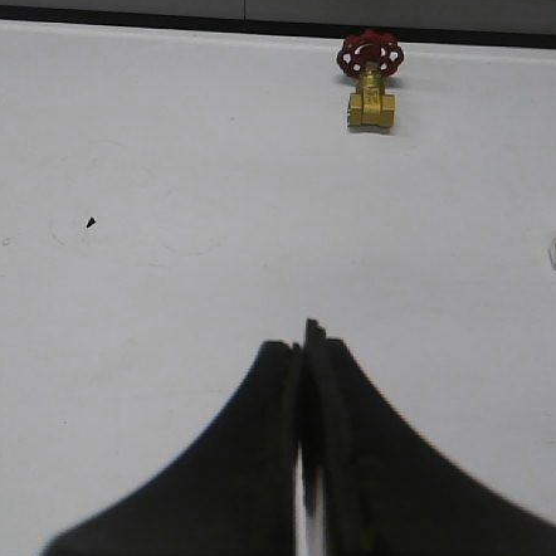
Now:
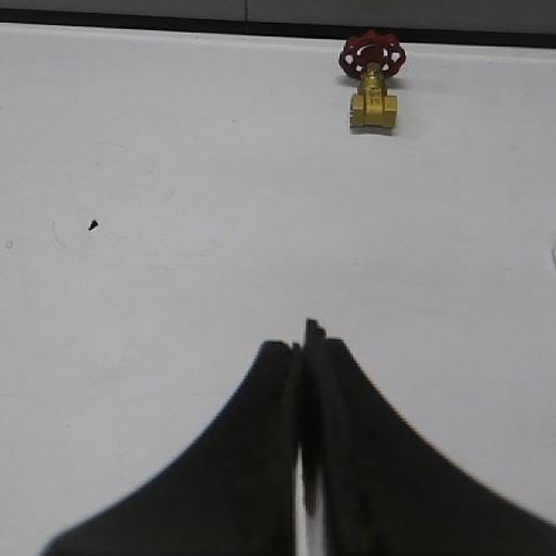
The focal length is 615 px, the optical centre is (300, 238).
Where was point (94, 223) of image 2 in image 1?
[92, 220]
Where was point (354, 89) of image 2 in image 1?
[352, 89]
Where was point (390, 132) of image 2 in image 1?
[388, 131]
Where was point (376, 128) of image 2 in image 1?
[374, 128]
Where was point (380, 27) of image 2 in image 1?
[378, 26]
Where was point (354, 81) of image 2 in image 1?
[352, 80]
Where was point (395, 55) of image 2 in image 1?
[393, 55]
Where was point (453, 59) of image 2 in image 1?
[451, 59]
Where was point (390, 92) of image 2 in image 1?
[388, 91]
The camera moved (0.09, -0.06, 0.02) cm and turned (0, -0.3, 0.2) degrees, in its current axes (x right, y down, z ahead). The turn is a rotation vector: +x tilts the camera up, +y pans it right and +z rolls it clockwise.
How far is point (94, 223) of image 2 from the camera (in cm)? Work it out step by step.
In image 1: (92, 220)
Lens distortion: small
Without the rotation = (92, 220) rotated by (0, 0.3, -0.2) degrees = (96, 221)
Parallax in x = 96 - 94 = 2 px, too small to triangulate
Estimated depth ~ 40.7 cm
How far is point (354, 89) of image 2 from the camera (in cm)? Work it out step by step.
In image 1: (352, 89)
Lens distortion: small
Without the rotation = (352, 89) rotated by (0, 0.3, -0.2) degrees = (355, 89)
Parallax in x = 355 - 354 = 1 px, too small to triangulate
Estimated depth ~ 50.9 cm
